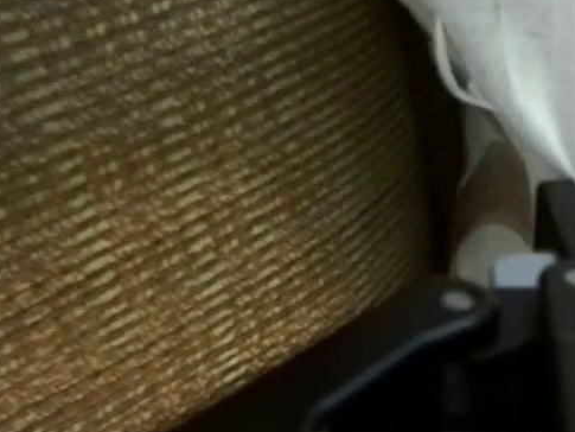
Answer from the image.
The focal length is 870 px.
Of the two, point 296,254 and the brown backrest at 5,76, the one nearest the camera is the brown backrest at 5,76.
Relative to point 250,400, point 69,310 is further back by 78 mm.
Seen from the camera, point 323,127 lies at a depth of 212 mm.
